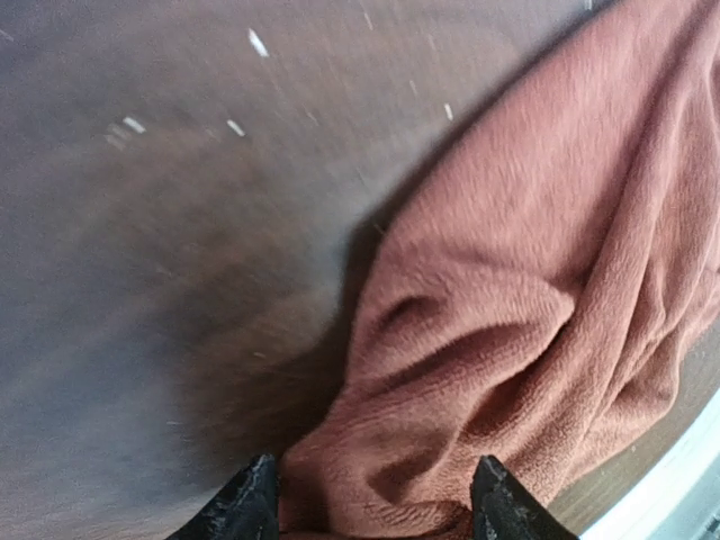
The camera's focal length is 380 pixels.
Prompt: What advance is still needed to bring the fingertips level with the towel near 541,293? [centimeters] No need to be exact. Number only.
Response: 3

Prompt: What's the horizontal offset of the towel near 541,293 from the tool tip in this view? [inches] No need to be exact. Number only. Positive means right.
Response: 2

